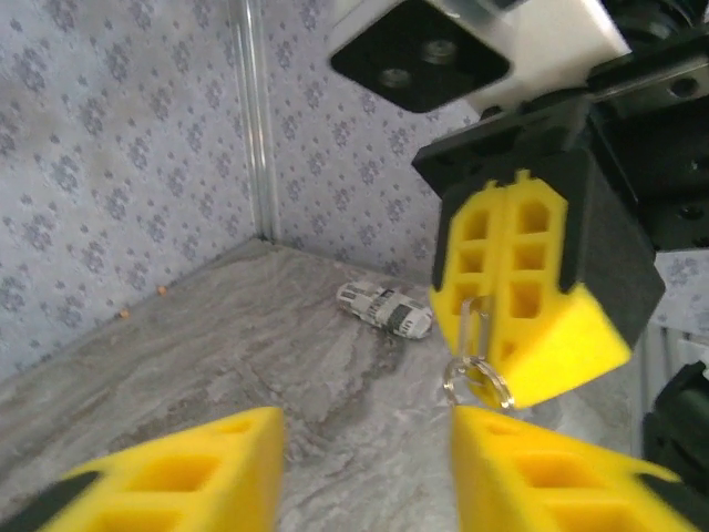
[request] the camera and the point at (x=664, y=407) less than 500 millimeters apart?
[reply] Yes.
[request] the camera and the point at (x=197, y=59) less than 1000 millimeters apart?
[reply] Yes.
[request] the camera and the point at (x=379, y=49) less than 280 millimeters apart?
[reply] Yes.
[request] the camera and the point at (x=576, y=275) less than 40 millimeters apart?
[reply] No.
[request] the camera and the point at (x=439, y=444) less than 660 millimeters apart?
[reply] Yes.
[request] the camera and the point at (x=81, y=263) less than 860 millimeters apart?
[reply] Yes.
